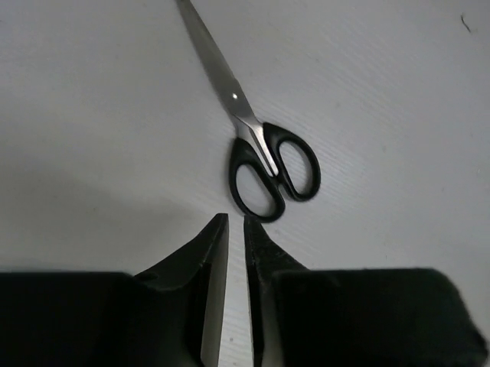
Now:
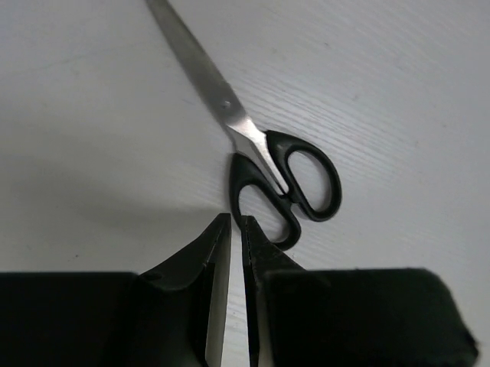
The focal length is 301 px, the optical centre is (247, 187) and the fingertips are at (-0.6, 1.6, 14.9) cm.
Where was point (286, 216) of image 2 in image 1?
[274, 195]
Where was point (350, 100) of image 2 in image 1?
[332, 107]
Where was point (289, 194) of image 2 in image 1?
[278, 176]
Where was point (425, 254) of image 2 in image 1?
[386, 242]
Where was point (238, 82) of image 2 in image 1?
[244, 81]
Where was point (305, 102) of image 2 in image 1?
[296, 103]
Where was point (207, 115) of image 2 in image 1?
[217, 104]
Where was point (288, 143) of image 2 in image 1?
[280, 134]
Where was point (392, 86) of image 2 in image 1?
[367, 99]
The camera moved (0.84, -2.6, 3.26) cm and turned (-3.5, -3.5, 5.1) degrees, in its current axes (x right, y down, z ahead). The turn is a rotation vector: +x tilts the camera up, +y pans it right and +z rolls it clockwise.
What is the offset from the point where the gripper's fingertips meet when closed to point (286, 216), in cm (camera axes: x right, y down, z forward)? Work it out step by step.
Same point in image 1: (274, 195)
Lens distortion: small
Without the rotation = (274, 195) rotated by (3.5, 3.5, -5.1) degrees = (292, 173)
Shift in y = 173 - 216 = -43 px
Pixels from centre = 173 - 187 = -14 px
Depth = (focal length * move down - pixels from centre * move ahead) / shift = (301 * (-2.6) - (-14) * 3.26) / (-43) = (-782.6 - (-45.64)) / (-43) = -736.96 / (-43) = 17.1 cm
Right of the camera = (x - centre x) * depth / focal length = (286 - 247) * 17.1 / 301 = 2.2 cm
Down from the camera = (y - centre y) * depth / focal length = (216 - 187) * 17.1 / 301 = 1.6 cm
From the fingertips = (right, down, depth) - fingertips = (2.2, 1.6, 17.1) - (-0.6, 1.6, 14.9) = (2.8, 0.0, 2.2) cm
Would closing now pinch that exact spot? maybe
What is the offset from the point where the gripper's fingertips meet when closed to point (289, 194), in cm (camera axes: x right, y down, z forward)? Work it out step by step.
Same point in image 1: (278, 176)
Lens distortion: small
Without the rotation = (278, 176) rotated by (3.5, 3.5, -5.1) degrees = (295, 154)
Shift in y = 154 - 194 = -40 px
Pixels from centre = 154 - 187 = -33 px
Depth = (focal length * move down - pixels from centre * move ahead) / shift = (301 * (-2.6) - (-33) * 3.26) / (-40) = (-782.6 - (-107.58)) / (-40) = -675.02 / (-40) = 16.9 cm
Right of the camera = (x - centre x) * depth / focal length = (289 - 247) * 16.9 / 301 = 2.4 cm
Down from the camera = (y - centre y) * depth / focal length = (194 - 187) * 16.9 / 301 = 0.4 cm
From the fingertips = (right, down, depth) - fingertips = (2.4, 0.4, 16.9) - (-0.6, 1.6, 14.9) = (3.0, -1.2, 2.0) cm
Would closing now pinch that exact spot? no
